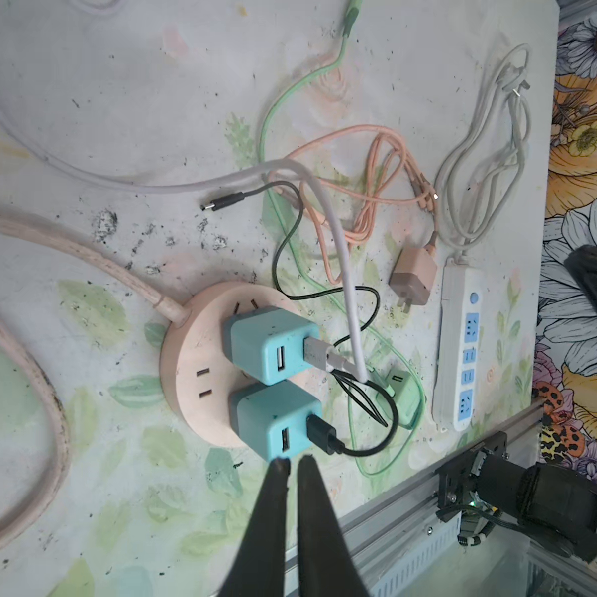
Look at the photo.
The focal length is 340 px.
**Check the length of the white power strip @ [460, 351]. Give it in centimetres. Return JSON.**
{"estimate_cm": 18.4}

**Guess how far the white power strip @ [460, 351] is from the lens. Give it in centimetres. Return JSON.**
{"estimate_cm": 40.0}

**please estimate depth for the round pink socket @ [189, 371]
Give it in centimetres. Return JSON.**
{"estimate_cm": 19.5}

